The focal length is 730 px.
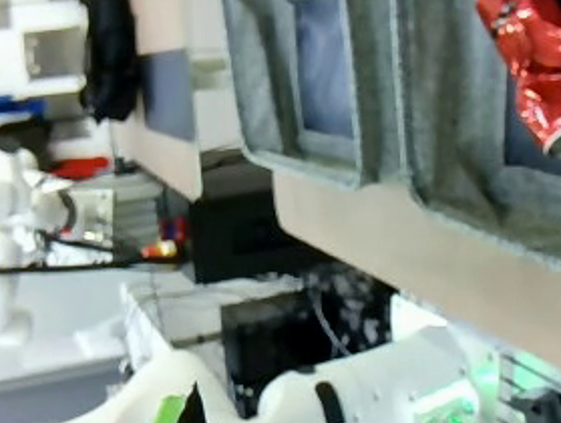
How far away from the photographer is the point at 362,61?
2.033 feet

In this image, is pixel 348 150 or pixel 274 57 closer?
pixel 348 150

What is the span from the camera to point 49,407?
16.512 feet

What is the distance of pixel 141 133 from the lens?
2.294 m

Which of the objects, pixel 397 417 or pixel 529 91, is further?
pixel 397 417

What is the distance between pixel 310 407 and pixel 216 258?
3.825ft

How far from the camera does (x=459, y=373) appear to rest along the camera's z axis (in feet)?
2.876

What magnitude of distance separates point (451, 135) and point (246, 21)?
383 millimetres

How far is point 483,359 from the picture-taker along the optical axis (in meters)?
0.850

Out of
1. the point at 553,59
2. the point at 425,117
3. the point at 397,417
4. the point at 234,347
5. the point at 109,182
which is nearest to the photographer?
the point at 553,59

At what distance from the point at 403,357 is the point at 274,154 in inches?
11.56

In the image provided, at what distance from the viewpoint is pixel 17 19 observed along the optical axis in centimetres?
573.1

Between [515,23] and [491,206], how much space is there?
151 mm

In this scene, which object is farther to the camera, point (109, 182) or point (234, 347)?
point (234, 347)

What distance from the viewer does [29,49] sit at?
19.126 ft

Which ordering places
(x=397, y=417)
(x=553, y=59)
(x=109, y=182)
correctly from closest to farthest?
(x=553, y=59)
(x=397, y=417)
(x=109, y=182)

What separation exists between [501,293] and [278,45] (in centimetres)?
43.0

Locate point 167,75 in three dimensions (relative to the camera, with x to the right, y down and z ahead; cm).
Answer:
(-31.0, -36.7, 197.6)

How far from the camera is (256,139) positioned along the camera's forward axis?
2.902ft

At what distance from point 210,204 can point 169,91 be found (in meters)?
0.337

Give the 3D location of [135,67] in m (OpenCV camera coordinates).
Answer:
(-0.455, -0.445, 2.245)

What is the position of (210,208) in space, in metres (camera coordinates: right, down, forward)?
(-0.183, -0.008, 1.902)

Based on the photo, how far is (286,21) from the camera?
86.2 cm
